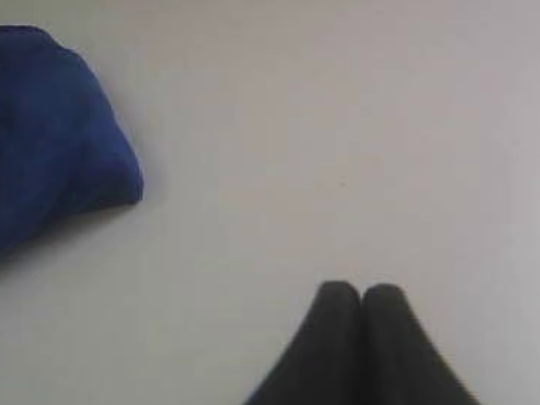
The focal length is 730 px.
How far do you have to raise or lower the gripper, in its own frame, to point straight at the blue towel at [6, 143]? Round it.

6 cm down.

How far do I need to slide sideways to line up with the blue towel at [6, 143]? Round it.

18 cm to the left.

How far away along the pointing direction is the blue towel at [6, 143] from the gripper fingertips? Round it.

~26 cm.

